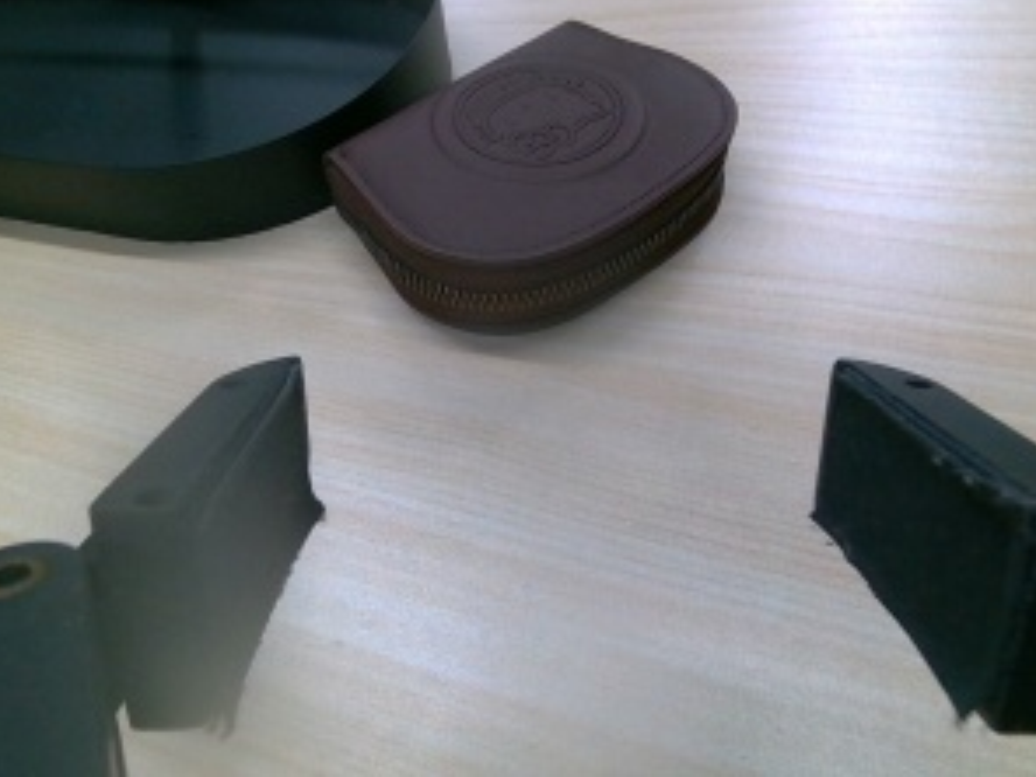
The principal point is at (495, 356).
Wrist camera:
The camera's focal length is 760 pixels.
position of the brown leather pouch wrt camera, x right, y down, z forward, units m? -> (0.011, -0.044, 0.194)
